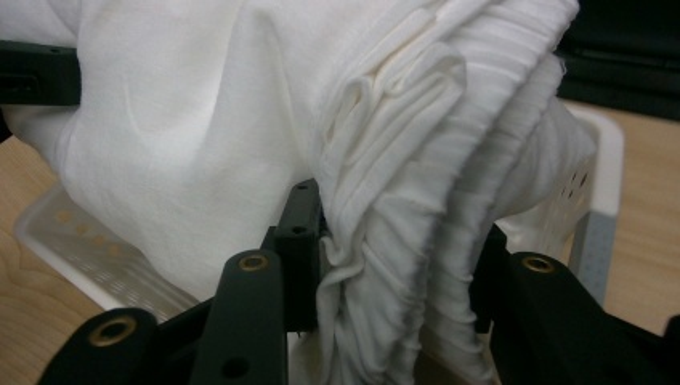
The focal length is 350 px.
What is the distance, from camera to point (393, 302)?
0.067 m

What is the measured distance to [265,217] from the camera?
0.353ft

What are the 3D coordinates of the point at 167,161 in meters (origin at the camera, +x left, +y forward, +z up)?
(0.058, 0.117, 0.010)

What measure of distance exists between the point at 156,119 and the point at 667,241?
29.8 centimetres

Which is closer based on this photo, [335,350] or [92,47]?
[335,350]

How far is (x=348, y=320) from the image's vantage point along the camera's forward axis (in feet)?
0.249

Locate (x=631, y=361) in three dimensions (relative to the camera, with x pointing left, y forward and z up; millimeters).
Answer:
(-39, 47, -23)

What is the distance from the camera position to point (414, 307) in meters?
0.068

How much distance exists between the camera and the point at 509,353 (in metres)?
0.066

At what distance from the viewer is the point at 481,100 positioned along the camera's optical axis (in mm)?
63

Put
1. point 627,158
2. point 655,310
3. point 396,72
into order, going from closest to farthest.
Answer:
point 396,72
point 655,310
point 627,158

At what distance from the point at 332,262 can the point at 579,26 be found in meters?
0.783

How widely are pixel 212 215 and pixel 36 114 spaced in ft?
0.363

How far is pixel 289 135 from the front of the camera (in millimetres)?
101

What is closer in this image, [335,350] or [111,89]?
[335,350]

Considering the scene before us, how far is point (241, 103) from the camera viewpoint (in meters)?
0.099

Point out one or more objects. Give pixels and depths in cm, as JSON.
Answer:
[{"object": "cloth", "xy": [321, 121], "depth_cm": 8.2}]

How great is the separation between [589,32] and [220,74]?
0.747m
